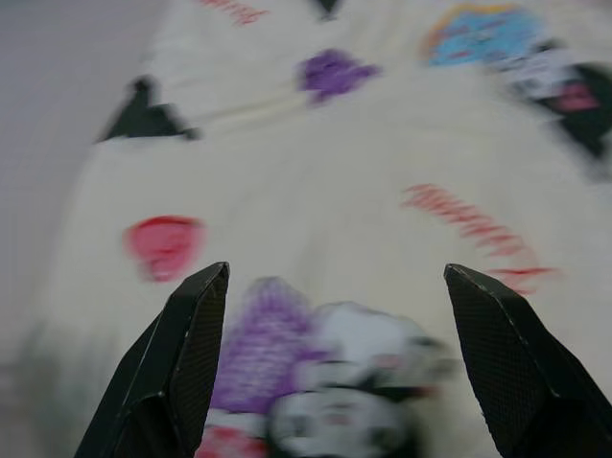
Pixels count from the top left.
- The spot at (326, 118) nearer to the lens than the spot at (399, 422)?
= No
- What's the extra depth of the spot at (339, 16) beyond the spot at (534, 32) (m)? Just the number.
= 0.105
- depth of the spot at (307, 305) relative to the spot at (420, 420), how much more
In m, please. Just the number.
= 0.050
- How far is the spot at (507, 427) from me, looking through this camera (m)? Just the number.
= 0.079
- Measure the spot at (534, 32) to the spot at (326, 118), straight line. In m, please. Just the number.
= 0.257
